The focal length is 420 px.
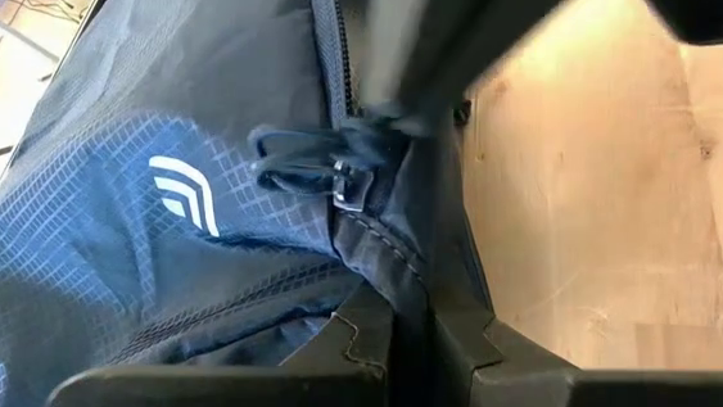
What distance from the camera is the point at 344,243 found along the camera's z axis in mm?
92

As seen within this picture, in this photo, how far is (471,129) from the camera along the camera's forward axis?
0.214 m

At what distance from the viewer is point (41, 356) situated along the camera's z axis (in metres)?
0.181

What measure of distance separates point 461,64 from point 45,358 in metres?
0.213

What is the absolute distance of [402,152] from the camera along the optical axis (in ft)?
0.309

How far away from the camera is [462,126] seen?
0.218 meters

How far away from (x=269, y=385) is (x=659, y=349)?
0.154 m

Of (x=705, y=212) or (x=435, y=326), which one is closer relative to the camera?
(x=435, y=326)

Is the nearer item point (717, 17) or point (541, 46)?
point (717, 17)

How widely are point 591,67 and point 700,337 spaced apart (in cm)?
12.5

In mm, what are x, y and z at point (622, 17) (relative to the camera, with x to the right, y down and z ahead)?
(126, -90, 200)

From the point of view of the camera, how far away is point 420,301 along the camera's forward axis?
81mm

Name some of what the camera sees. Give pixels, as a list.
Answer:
- backpack [129,220]

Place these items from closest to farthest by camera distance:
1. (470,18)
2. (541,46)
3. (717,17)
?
(470,18)
(717,17)
(541,46)

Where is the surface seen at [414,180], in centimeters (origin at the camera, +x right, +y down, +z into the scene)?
(1.2, -0.5, 9.2)

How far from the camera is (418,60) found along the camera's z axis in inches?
2.81

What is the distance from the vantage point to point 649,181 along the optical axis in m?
0.162

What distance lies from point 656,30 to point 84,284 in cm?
27.9
